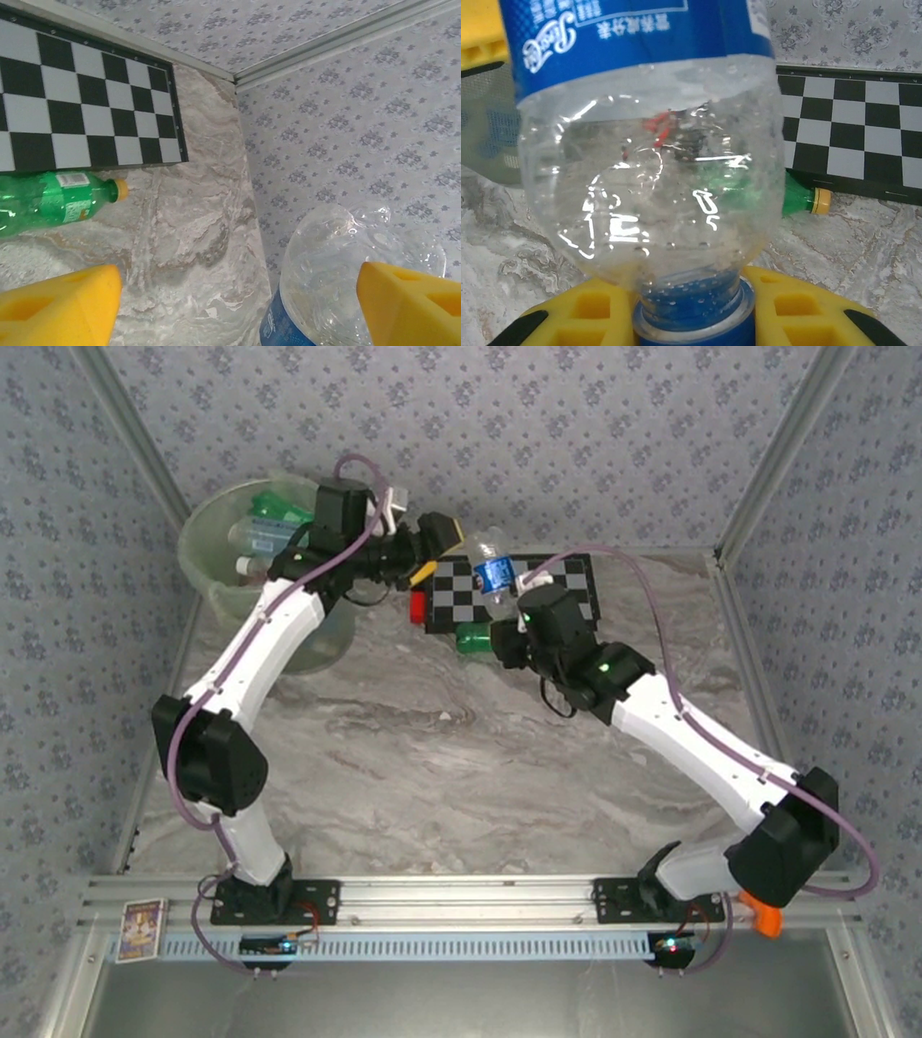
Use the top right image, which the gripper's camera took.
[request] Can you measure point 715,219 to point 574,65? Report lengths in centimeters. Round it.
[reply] 4cm
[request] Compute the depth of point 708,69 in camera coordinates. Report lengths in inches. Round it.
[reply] 2in
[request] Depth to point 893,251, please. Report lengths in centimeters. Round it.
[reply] 32cm
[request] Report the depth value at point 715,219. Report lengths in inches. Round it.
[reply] 2in
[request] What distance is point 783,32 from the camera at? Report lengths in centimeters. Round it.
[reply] 47cm
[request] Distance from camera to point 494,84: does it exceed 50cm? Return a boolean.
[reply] False
